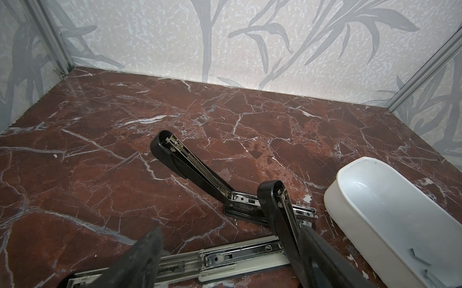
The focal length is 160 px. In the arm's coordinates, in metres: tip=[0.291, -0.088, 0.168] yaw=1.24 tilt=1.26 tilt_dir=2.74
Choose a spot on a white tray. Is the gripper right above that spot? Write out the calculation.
White tray: pixel (390, 220)
Where the gripper would land: (202, 280)
Gap right in the image ≈ 0.359 m
Gap up in the image ≈ 0.091 m
Image right, in the arm's axes = (cos(yaw), sin(yaw)) = (cos(1.24), sin(1.24)) = (0.325, 0.946)
Image up, in the arm's axes = (-sin(yaw), cos(yaw)) = (-0.946, 0.325)
Move = gap right * image right + gap up * image up = 0.359 * (0.325, 0.946) + 0.091 * (-0.946, 0.325) = (0.031, 0.369) m
Target = tip + move = (0.291, -0.088) + (0.031, 0.369) = (0.322, 0.281) m
Length of the move = sqrt(0.031^2 + 0.369^2) = 0.370 m
Lined up (within 0.02 m)? 0.370 >= 0.02, so no
